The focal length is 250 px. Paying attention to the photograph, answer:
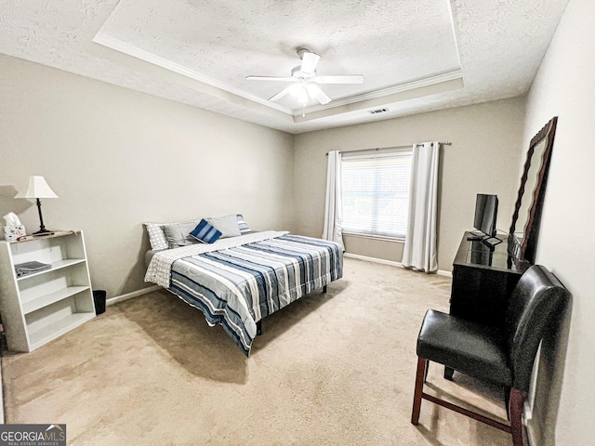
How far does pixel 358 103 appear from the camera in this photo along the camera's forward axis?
12.1 feet

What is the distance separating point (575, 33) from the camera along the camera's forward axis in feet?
4.42

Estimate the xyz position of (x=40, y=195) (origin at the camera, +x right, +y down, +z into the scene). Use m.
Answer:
(-2.25, -0.24, 2.21)

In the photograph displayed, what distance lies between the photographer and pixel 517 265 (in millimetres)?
1753

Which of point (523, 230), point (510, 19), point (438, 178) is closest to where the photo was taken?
point (510, 19)

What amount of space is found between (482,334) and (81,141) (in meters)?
3.89

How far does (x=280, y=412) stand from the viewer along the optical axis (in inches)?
61.4

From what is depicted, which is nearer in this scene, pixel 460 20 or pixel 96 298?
pixel 460 20

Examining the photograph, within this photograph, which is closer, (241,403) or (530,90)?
(241,403)

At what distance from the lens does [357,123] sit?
4.41 m

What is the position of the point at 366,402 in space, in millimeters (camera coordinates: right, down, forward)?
(447, 1160, 1627)

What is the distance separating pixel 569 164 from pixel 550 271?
22.4 inches

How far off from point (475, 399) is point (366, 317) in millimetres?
1121

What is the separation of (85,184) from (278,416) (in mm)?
2970

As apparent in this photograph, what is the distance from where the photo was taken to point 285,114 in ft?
14.1

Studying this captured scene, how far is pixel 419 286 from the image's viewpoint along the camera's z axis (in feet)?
11.3

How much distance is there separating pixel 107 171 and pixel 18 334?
1.73m

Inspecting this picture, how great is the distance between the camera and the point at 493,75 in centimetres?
255

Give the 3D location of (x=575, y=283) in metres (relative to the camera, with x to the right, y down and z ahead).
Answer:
(1.16, 0.26, 1.06)

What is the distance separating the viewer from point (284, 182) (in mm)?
5277

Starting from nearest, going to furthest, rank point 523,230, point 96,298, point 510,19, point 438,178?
point 510,19 < point 523,230 < point 96,298 < point 438,178

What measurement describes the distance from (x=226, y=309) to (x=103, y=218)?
2041mm

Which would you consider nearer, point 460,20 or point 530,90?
point 460,20
